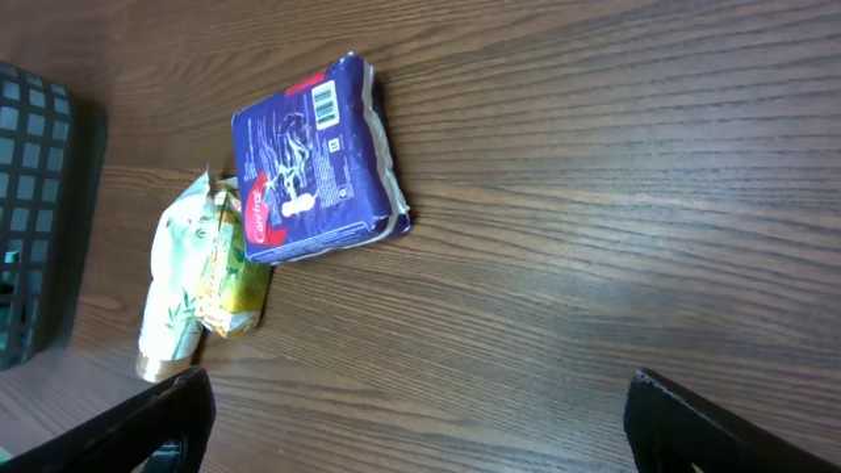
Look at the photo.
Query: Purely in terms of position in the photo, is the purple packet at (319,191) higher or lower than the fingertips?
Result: In the photo, the purple packet at (319,191) appears higher than the fingertips.
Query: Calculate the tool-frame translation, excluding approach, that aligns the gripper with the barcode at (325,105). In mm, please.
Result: Shift 65 millimetres left and 30 millimetres up.
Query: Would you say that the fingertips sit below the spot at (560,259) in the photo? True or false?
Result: True.
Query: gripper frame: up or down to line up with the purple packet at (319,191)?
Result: It's down.
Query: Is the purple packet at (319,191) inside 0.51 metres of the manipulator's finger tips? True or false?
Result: True
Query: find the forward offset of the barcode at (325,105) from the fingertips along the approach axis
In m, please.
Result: Looks like 0.235 metres.
